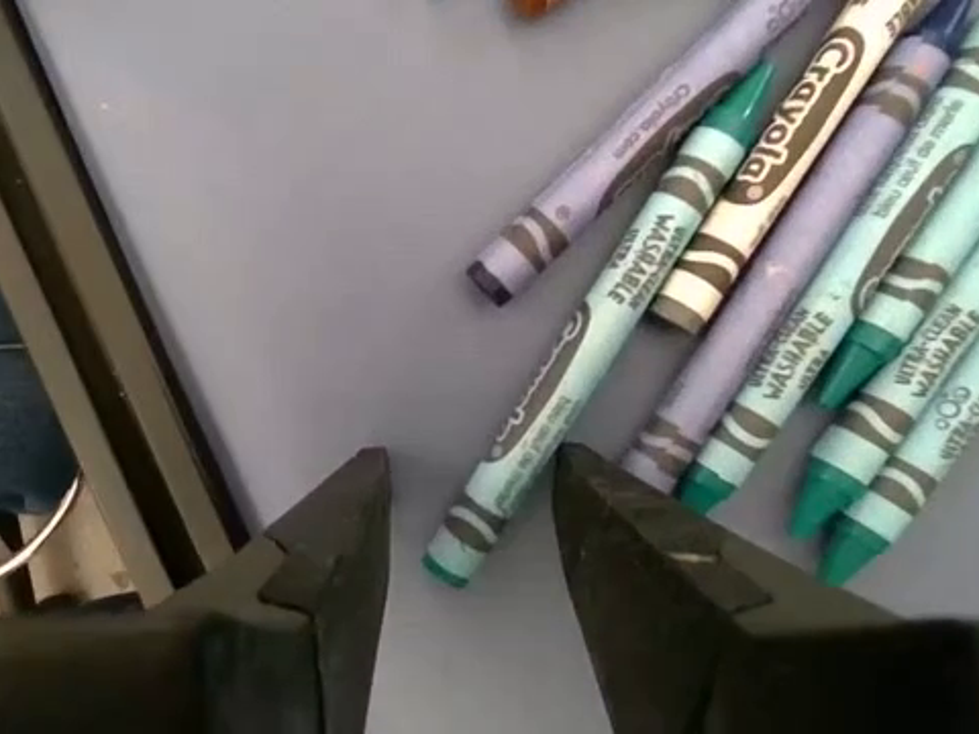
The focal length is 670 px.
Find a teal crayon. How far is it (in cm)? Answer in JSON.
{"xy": [708, 160], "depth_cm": 9.6}
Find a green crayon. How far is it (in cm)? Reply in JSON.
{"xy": [861, 439], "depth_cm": 10.2}
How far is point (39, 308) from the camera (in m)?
0.106
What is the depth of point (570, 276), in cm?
10.4
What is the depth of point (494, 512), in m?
0.106
